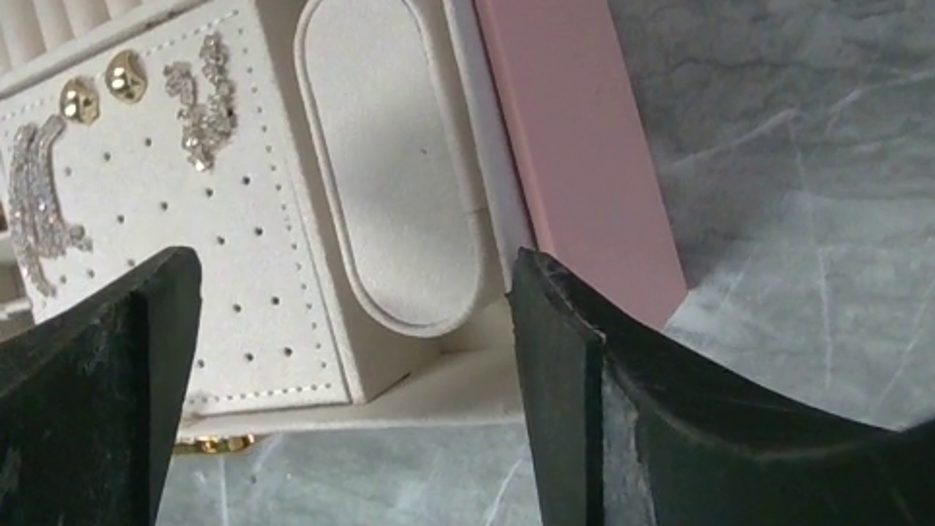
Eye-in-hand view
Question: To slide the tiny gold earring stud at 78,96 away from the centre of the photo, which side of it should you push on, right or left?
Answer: Right

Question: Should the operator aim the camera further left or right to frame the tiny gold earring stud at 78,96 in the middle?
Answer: Left

